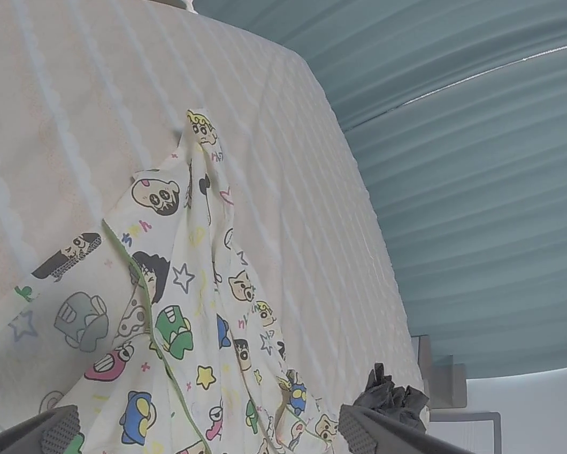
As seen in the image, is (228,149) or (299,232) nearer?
(228,149)

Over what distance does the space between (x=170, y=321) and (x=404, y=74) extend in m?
1.374

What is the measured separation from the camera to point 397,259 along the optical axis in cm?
149.8

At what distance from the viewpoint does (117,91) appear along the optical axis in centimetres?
26.8

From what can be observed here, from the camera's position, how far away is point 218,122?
1.354 ft

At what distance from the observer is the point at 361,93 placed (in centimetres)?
126.3

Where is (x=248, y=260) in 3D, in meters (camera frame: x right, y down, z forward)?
(-0.043, 0.043, 0.353)

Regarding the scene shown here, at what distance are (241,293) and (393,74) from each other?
1.275 meters

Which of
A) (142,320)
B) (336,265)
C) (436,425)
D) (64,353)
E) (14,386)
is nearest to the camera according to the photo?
(14,386)

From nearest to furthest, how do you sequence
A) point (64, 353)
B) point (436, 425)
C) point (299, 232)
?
1. point (64, 353)
2. point (299, 232)
3. point (436, 425)

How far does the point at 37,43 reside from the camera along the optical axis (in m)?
0.195

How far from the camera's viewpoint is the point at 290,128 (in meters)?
0.650

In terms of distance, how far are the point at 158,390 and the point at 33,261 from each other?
0.142 m

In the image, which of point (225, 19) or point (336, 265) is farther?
point (225, 19)

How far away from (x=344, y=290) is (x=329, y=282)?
0.275ft

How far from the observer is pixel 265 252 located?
15.75 inches

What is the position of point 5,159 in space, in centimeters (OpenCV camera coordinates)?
(-21.1, -6.5, 14.7)

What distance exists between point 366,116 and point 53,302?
139.6 cm

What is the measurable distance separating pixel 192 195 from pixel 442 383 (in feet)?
6.375

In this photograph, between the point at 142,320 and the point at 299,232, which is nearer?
the point at 142,320

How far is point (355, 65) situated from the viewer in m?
1.223

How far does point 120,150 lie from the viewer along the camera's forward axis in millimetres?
248

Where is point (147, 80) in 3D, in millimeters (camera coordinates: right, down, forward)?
(-163, -198, 316)
